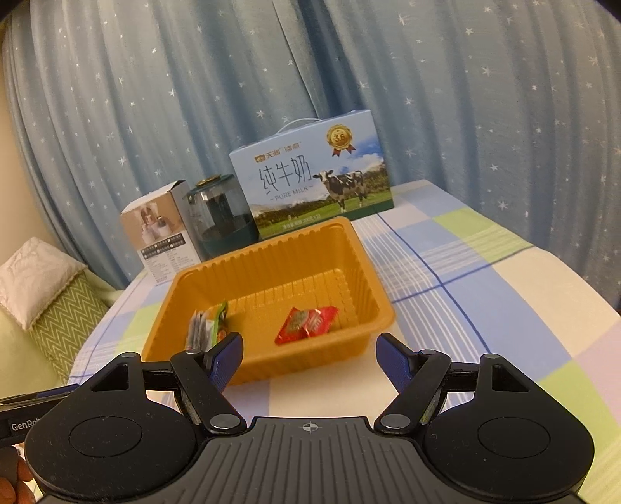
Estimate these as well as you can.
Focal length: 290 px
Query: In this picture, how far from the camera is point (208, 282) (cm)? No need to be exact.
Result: 43
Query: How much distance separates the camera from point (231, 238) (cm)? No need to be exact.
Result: 56
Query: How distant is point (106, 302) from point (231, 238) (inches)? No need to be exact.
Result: 39
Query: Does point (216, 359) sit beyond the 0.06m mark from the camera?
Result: yes
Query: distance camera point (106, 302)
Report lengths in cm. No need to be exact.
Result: 112
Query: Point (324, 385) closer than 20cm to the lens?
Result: no
